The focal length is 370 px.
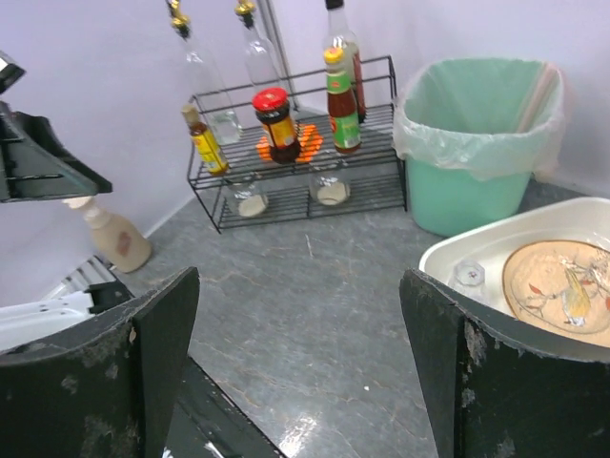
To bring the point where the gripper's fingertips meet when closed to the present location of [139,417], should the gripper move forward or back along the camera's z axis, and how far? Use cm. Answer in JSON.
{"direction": "back", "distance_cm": 5.5}

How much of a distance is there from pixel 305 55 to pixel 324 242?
1.860ft

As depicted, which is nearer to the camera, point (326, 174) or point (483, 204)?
point (483, 204)

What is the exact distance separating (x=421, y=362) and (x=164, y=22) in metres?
0.929

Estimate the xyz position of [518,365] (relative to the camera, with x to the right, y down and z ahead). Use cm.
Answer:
(4.0, 2.5, 6.8)

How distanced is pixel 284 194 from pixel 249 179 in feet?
0.511

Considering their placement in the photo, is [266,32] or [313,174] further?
[266,32]

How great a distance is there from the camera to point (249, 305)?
72.4 cm

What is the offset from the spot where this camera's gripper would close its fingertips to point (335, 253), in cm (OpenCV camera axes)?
(6.8, 3.0, 60.8)

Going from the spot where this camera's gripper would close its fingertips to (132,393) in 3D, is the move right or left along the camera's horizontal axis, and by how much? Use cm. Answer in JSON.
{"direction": "left", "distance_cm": 4.0}

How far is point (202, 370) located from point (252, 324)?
11.6cm

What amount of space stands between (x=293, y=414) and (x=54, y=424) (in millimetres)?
573

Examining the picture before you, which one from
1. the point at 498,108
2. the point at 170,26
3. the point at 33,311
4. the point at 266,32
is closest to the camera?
the point at 33,311

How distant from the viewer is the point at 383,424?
539mm

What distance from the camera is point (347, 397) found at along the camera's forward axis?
0.573m

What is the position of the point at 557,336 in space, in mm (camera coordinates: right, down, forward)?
(55, 23, 80)

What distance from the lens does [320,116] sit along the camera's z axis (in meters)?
1.088

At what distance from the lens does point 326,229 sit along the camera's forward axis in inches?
31.69

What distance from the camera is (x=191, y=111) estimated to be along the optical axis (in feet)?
2.205

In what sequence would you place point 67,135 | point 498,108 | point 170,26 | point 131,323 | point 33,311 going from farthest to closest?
point 170,26
point 67,135
point 498,108
point 33,311
point 131,323

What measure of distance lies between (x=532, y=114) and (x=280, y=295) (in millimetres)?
537

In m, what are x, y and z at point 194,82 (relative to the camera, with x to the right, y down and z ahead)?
(-0.215, -0.291, 0.735)

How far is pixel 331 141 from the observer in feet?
3.271

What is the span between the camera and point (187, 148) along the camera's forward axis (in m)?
0.986

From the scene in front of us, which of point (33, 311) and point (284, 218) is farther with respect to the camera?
point (284, 218)

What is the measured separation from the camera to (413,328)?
0.132 meters

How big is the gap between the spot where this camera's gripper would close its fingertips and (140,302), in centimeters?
6.2
